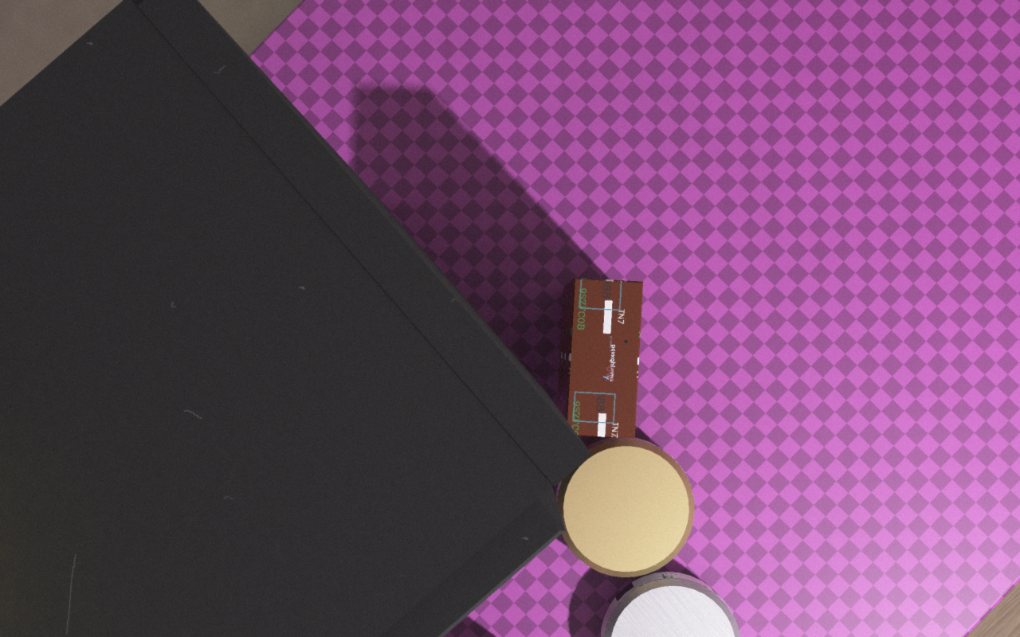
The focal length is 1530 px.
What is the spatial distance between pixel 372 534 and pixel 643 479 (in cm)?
57.9

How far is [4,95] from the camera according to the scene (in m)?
1.388

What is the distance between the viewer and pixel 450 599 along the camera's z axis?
15.19 inches

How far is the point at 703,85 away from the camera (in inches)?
38.43

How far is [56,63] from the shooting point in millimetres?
374

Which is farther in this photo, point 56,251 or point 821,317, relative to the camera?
point 821,317

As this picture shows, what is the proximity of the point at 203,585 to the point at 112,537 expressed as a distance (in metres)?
0.025

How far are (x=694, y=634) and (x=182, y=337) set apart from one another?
624 millimetres

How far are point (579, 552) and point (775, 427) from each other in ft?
0.494

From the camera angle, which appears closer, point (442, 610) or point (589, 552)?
point (442, 610)

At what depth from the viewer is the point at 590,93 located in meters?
0.976

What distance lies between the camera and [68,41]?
1.412m

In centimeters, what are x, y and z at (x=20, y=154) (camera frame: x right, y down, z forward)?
(-12.0, -4.0, 37.4)

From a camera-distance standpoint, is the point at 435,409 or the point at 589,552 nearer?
the point at 435,409

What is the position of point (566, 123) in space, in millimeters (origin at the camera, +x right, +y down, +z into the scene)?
(36, -124, 976)

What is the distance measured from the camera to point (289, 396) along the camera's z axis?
1.223 ft

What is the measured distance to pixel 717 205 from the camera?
97.5cm
